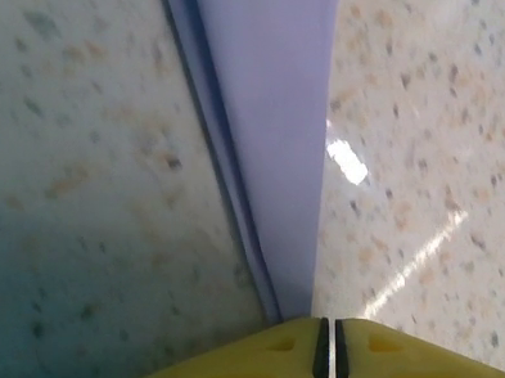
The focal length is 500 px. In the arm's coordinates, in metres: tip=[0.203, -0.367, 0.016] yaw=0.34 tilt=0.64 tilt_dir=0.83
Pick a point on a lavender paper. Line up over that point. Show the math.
Lavender paper: pixel (264, 45)
Going straight down, the gripper lands at: (317, 330)
Gap right in the picture ≈ -0.010 m
Gap up in the picture ≈ 0.055 m
Picture right, in the arm's axes = (cos(yaw), sin(yaw)) = (cos(0.34), sin(0.34)) = (0.943, 0.333)
Picture up, in the arm's axes = (-sin(yaw), cos(yaw)) = (-0.333, 0.943)
Move = gap right × picture right + gap up × picture up = -0.010 × (0.943, 0.333) + 0.055 × (-0.333, 0.943) = (-0.028, 0.049) m
Goal = tip + move = (0.203, -0.367) + (-0.028, 0.049) = (0.175, -0.318) m
Distance to move = √((-0.028)² + 0.049²) = 0.056 m
Lined up before the move (within 0.02 m)? 0.056 ≥ 0.02, so no
